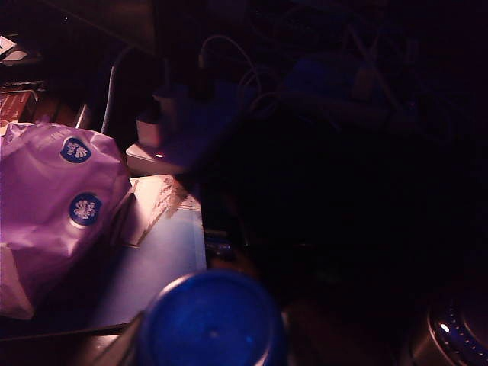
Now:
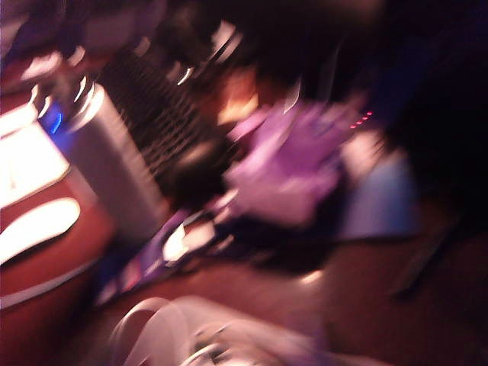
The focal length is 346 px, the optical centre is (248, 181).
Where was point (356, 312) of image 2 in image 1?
out of view
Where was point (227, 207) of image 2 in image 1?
out of view
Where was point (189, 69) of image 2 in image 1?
out of view
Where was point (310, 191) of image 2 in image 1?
[23, 250]
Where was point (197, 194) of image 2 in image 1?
out of view
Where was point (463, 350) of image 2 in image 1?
out of view
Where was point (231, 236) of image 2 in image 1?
out of view
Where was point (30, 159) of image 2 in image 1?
out of view
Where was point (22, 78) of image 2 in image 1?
out of view
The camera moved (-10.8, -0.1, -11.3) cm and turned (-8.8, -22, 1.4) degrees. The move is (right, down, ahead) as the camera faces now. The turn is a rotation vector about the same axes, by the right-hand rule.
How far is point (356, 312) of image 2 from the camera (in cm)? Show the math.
In image 1: out of view, so can't triangulate
Estimated depth ≈ 33.4 cm
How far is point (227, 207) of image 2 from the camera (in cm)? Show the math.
In image 1: out of view, so can't triangulate
Estimated depth ≈ 44.7 cm
